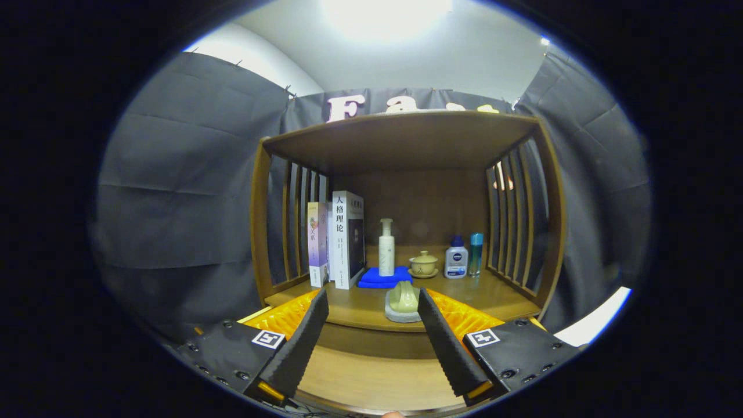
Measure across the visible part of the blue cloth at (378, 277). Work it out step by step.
True size ≈ 12.7 cm
Edge pixels: (359, 279), (410, 276)
Apparent size = √((410 - 359)² + (279 - 276)²) = 51 px
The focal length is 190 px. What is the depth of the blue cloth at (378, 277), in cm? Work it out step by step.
Depth = focal length · true size / apparent size = 190 · 12.7 / 51 = 47.3 cm
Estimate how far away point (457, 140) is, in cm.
35.1
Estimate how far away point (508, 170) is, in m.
0.389
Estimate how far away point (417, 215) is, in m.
0.593
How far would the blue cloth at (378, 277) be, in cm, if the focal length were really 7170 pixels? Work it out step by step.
Depth = focal length · true size / apparent size = 7170 · 12.7 / 51 = 1785.5 cm
